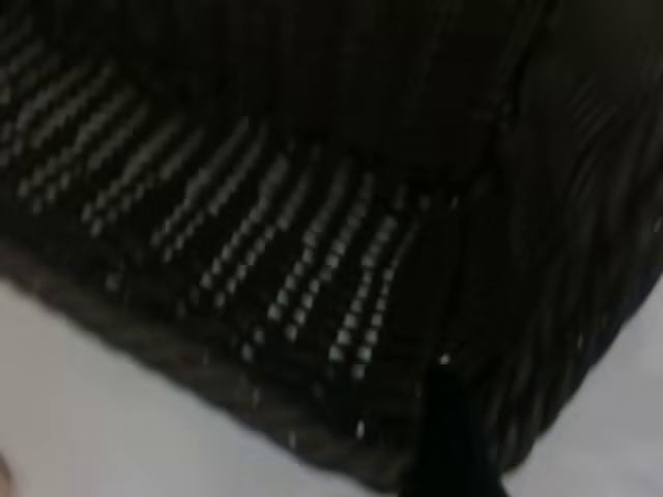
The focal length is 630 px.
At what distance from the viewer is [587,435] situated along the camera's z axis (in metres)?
0.23

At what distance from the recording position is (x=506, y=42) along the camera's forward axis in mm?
193

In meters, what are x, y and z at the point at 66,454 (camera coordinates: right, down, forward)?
(-0.158, 0.122, 0.388)

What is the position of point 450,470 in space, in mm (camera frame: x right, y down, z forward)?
(17, 30, 89)

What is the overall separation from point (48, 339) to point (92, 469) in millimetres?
88

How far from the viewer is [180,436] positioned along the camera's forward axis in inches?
13.23

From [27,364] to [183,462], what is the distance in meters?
0.11

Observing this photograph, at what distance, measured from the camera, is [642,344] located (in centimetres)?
21.3

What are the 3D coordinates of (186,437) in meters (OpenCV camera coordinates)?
(-0.073, 0.097, 0.334)

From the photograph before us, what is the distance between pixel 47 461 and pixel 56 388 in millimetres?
65

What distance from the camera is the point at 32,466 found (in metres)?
0.41

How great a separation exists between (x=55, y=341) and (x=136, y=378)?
0.06 metres

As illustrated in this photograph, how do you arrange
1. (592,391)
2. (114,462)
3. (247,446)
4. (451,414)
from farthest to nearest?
(114,462), (247,446), (592,391), (451,414)

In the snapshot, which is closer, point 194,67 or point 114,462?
point 194,67

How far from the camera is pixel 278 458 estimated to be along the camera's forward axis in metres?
0.31

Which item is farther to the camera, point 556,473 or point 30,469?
point 30,469

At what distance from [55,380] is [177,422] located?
86 mm

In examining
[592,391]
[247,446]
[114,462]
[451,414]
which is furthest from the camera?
[114,462]

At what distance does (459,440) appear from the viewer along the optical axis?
0.10 meters

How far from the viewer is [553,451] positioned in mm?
243

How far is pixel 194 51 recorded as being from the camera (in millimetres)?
239

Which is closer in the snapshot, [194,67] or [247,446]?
[194,67]

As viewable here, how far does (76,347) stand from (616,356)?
26.9 cm
